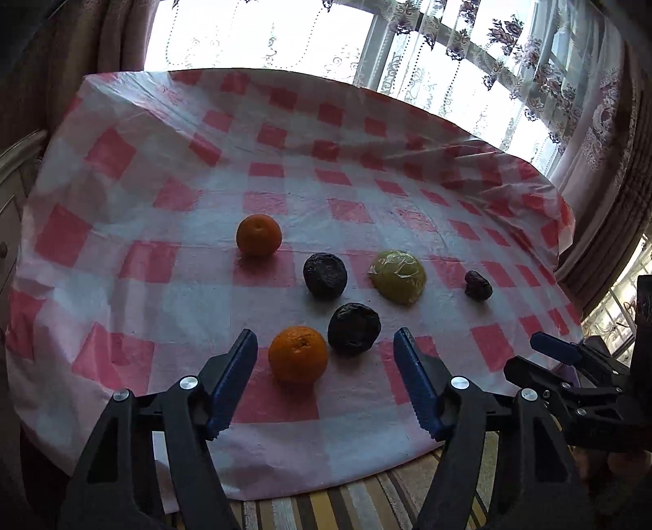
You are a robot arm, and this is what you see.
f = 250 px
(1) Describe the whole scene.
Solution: A round table with a plastic-looking cover stands in front of a window with sheer, flower-patterned curtains and heavier drapes. Several round, fruit-like items are spread across the table. Dark gripper jaws reach in from the bottom and right edges of the view.
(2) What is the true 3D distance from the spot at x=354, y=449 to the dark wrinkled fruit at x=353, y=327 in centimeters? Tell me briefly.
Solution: ~8.5 centimetres
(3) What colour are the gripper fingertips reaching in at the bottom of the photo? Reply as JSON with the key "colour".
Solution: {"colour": "dark blue"}
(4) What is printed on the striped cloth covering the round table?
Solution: The tablecloth is checked, not striped.
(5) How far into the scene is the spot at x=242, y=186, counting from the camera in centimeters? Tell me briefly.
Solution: About 32.2 centimetres.
